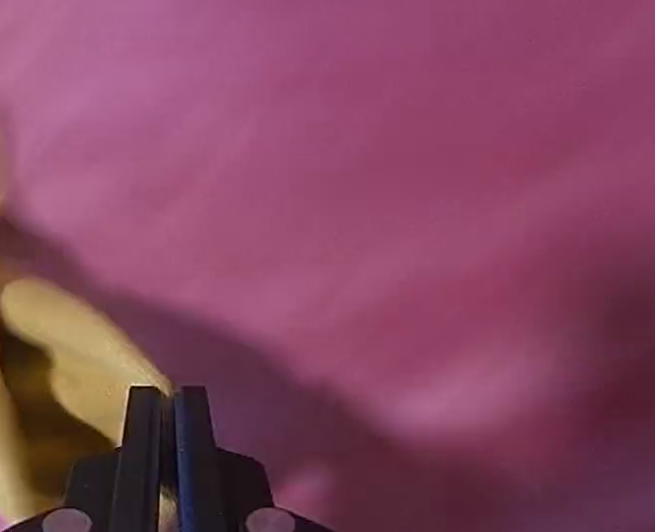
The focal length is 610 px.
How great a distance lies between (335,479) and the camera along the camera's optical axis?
0.518 feet

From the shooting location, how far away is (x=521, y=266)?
158mm

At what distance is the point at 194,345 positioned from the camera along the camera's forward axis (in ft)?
0.582

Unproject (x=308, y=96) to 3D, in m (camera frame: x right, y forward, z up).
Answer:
(-0.005, 0.187, 0.053)

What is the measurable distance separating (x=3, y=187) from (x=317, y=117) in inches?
5.04

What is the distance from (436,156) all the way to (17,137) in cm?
16.3

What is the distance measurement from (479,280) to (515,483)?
2.10 inches

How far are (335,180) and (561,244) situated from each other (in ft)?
0.222

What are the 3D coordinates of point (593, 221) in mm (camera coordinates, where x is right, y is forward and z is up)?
(73, 155, 11)

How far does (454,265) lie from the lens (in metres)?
0.163

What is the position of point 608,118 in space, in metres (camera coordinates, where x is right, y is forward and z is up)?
(0.083, 0.159, 0.040)

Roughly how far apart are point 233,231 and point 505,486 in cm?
10.8

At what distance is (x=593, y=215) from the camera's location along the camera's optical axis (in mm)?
156

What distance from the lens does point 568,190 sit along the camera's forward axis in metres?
0.159

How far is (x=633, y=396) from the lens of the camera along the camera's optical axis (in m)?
0.143

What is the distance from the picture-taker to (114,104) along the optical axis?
0.208 metres

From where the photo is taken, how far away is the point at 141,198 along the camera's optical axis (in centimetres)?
19.5

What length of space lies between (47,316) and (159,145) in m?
0.073
